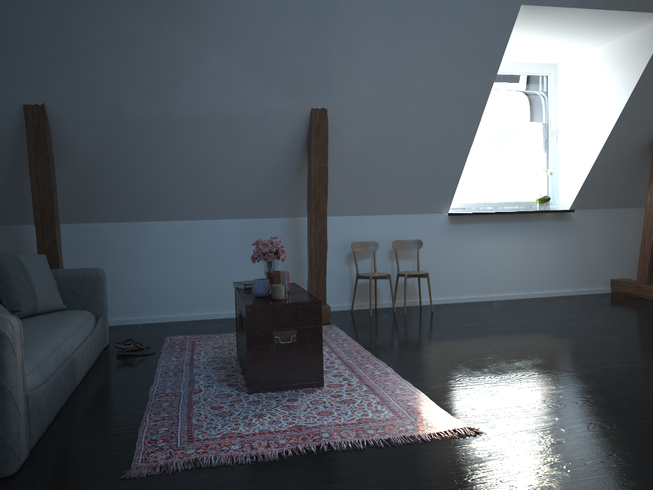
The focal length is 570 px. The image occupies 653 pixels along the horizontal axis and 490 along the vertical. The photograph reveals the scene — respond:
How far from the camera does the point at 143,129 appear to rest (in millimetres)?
4609

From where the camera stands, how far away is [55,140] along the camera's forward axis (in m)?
4.53

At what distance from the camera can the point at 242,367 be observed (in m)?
3.52

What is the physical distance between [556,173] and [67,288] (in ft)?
17.0

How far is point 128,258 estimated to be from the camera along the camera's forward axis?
206 inches

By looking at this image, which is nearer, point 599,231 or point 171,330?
point 171,330

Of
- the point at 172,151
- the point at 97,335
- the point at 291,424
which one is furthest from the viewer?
the point at 172,151

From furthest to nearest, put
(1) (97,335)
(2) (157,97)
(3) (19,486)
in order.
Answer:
(2) (157,97), (1) (97,335), (3) (19,486)

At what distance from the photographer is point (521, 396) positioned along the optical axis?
2.93m

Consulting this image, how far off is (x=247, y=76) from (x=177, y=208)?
146 cm

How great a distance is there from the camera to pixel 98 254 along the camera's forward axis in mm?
5184

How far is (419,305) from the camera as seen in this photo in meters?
5.79

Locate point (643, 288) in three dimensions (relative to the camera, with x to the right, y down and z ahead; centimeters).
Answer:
(333, 45, 594)

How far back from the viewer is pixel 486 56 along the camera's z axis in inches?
186

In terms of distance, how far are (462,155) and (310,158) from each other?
1556mm

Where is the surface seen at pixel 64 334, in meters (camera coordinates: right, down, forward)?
(-1.55, 0.53, 3.34)

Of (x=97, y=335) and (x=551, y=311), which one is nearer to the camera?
(x=97, y=335)

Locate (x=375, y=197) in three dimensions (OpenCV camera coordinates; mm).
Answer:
(488, -469, 5588)

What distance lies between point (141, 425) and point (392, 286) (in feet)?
11.7

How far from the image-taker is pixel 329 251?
566 centimetres

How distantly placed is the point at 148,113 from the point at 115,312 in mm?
1899

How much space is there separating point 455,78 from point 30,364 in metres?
3.85

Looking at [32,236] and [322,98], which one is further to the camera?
[32,236]
